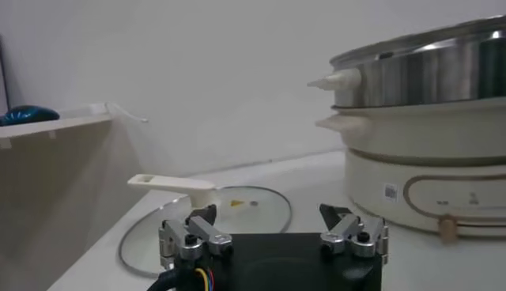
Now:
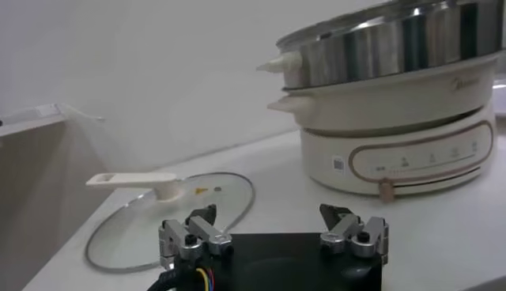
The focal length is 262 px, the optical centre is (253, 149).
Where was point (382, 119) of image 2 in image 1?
[449, 147]
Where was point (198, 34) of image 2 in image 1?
[246, 48]
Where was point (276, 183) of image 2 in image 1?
[314, 205]
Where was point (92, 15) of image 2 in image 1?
[149, 24]
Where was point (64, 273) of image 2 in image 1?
[97, 269]
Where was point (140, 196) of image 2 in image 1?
[174, 200]
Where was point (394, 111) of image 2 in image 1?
[465, 140]
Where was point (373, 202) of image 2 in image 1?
[428, 239]
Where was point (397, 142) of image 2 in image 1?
[465, 175]
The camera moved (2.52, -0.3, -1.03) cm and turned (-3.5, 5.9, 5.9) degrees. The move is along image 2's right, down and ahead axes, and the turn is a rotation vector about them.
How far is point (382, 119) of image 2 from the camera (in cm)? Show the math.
Match in image 1: (449, 147)
Lens distortion: small
Without the rotation = (449, 147) rotated by (3.5, -5.9, -5.9) degrees = (409, 114)
Parallax in x = 409 - 382 = 27 px
Pixels from centre = 409 - 253 = 156 px
Depth = (focal length * move right - pixels from centre * move ahead) / parallax = (262 * 2.52 - 156 * (-1.03)) / 27 = (660.24 - (-160.68)) / 27 = 820.92 / 27 = 30.4 cm
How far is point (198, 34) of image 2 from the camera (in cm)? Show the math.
Match in image 1: (246, 48)
Lens distortion: small
Without the rotation = (246, 48) rotated by (3.5, -5.9, -5.9) degrees = (207, 31)
Parallax in x = 207 - 198 = 9 px, too small to triangulate
Depth by eye ~ 68.6 cm
